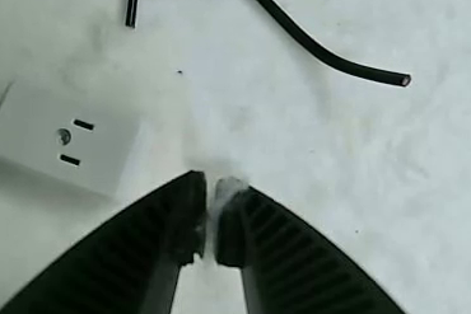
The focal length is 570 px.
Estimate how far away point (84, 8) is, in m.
0.210
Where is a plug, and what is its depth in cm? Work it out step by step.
Location: (78, 144)
Edge pixels: (43, 174), (66, 97)
Size in the image = √((66 - 43)² + (174 - 97)²) = 80 px
Physical size ≈ 2.7 cm
Distance from the camera = focal length · physical size / size in the image = 570 · 2.7 / 80 = 19.2 cm
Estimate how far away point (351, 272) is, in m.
0.104
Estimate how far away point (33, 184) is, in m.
0.199
